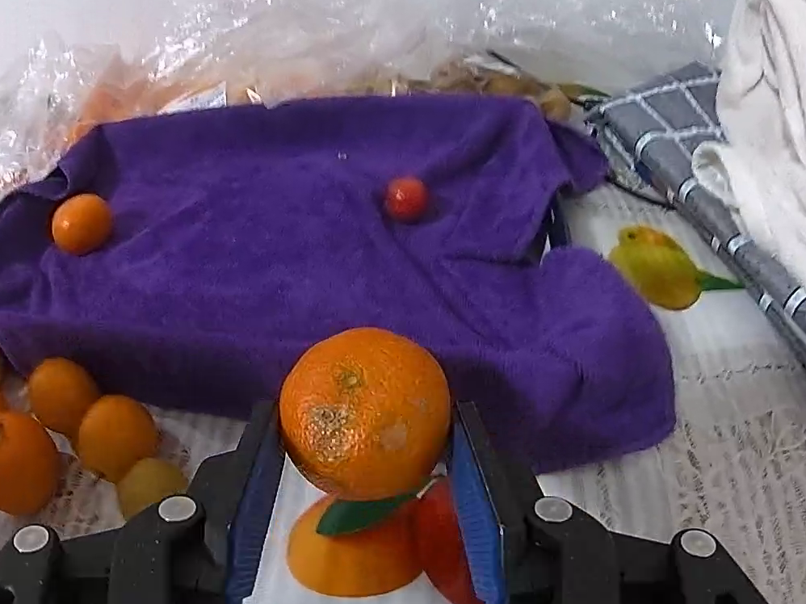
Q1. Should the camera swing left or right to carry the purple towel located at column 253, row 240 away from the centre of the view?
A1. Right

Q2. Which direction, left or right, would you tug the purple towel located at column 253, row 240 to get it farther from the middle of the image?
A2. Left

